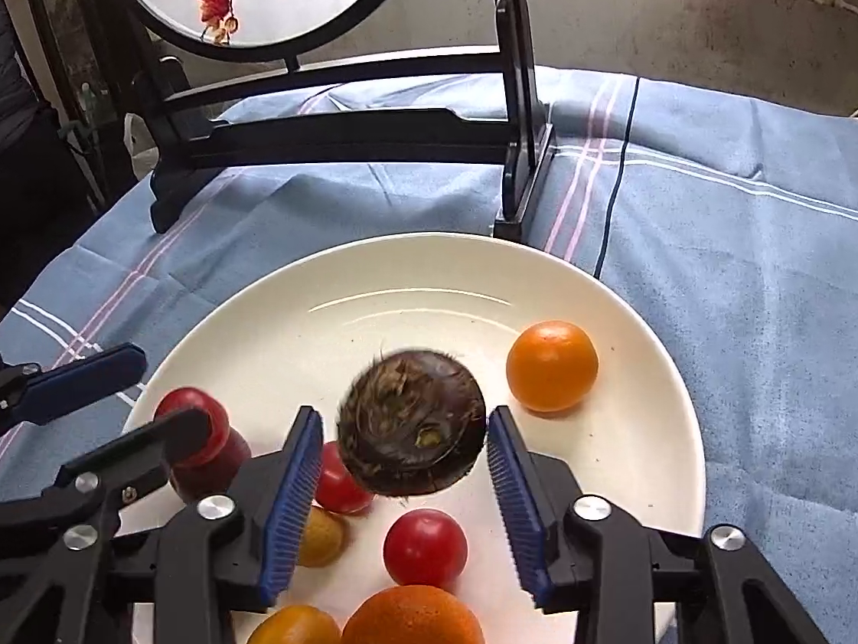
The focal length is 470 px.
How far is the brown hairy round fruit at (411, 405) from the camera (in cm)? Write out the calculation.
True size ≈ 3.9 cm
Edge pixels: (411, 348), (411, 495)
Size in pixels = 495 - 348 = 147 px
Distance from the camera = focal length * true size / size in pixels = 470 * 3.9 / 147 = 12.5 cm
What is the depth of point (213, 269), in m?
0.33
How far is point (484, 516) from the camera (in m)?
0.17
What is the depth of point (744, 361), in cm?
19.2
